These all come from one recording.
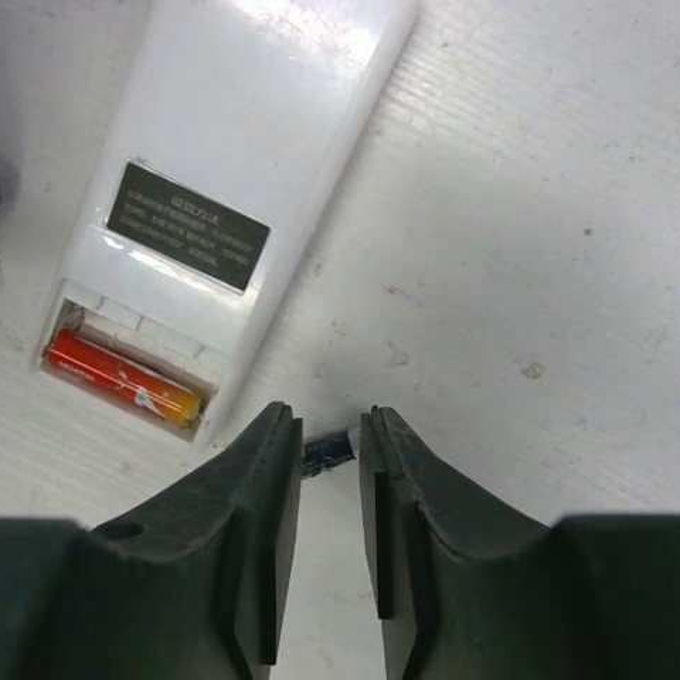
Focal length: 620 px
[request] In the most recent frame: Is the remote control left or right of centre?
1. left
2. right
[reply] 1
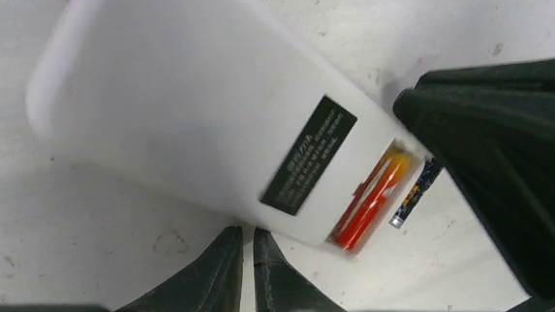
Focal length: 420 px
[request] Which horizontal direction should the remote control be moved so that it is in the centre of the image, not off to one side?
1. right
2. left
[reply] 1
